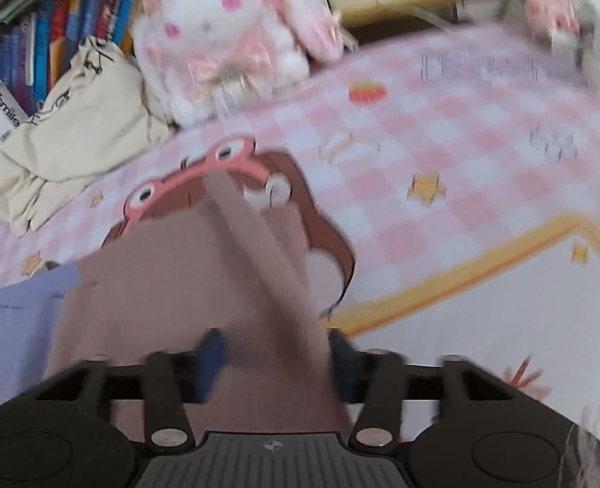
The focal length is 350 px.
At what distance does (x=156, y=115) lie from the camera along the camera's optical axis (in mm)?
352

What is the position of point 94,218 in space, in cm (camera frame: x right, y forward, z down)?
(-21.3, 31.8, -2.9)

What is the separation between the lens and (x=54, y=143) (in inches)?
13.90

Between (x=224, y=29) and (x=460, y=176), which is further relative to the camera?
(x=224, y=29)

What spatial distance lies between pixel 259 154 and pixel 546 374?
10.46 inches

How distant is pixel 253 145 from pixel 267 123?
33 mm

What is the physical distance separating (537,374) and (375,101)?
25.7 centimetres

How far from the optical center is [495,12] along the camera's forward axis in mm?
582

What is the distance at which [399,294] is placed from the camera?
0.599ft

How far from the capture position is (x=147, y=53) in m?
0.298

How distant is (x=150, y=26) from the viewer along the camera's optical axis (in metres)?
0.274

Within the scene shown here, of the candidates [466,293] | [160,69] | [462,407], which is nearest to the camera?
[462,407]

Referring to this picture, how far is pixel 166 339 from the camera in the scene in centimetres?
17.2

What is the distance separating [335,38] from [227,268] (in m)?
0.279

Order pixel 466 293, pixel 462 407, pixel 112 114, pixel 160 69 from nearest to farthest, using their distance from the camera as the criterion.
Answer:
pixel 462 407
pixel 466 293
pixel 160 69
pixel 112 114

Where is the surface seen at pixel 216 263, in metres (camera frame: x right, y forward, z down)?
(-0.046, 0.188, 0.011)

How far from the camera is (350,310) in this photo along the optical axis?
0.608 feet

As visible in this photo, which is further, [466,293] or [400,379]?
[466,293]

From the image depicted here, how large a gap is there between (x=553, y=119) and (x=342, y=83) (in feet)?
0.690

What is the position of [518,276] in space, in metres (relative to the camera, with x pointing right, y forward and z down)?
(0.123, 0.166, 0.017)

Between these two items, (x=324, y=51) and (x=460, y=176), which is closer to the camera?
(x=460, y=176)

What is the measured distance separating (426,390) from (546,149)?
0.756 feet

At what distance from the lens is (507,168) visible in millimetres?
211
